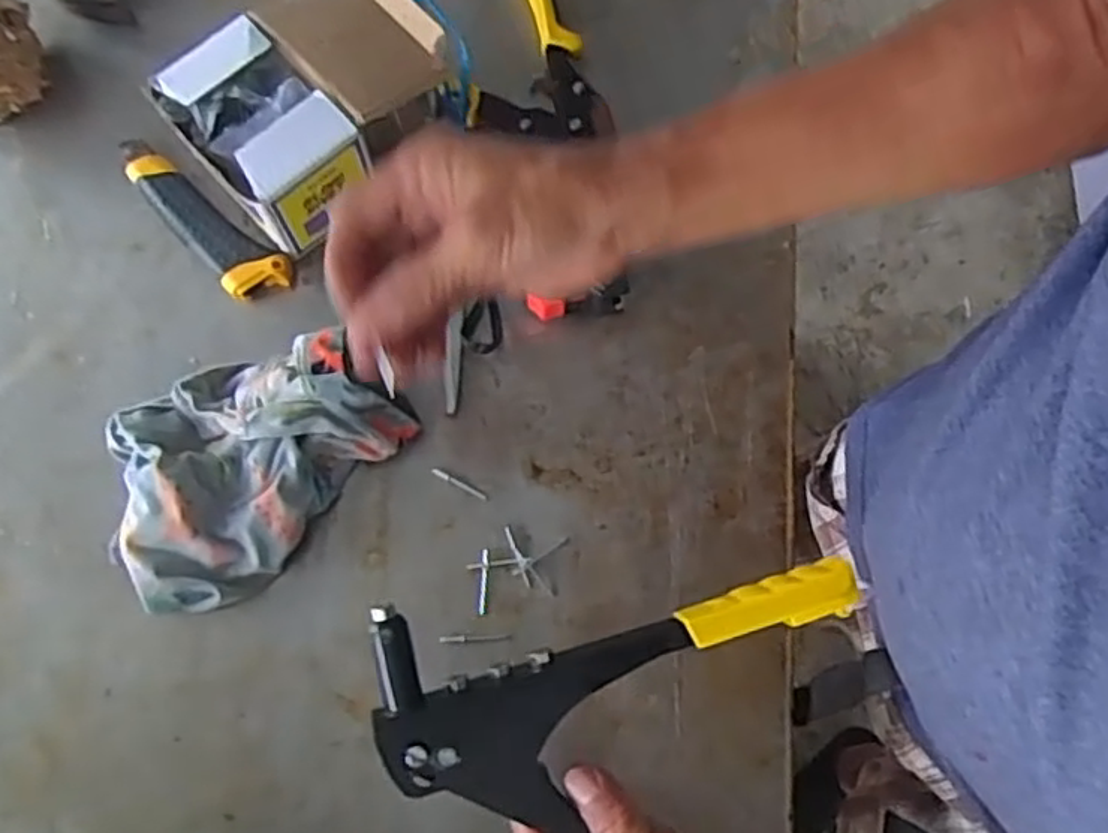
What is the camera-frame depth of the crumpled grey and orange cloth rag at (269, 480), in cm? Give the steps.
Edge pixels: (109, 553), (410, 403)
True span parallel to the image plane: about 20.3 cm
Span in the image = sqrt((410 - 109)^2 + (553 - 403)^2) = 336 px
Focal length: about 890 px
Depth = focal length * true span / span in the image = 890 * 20.3 / 336 = 53.8 cm
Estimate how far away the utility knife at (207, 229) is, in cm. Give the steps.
Edge pixels: (119, 145), (294, 286)
True span parallel to the image plane: about 14.9 cm
Span in the image = sqrt((294 - 119)^2 + (286 - 145)^2) = 225 px
Depth = focal length * true span / span in the image = 890 * 14.9 / 225 = 58.9 cm
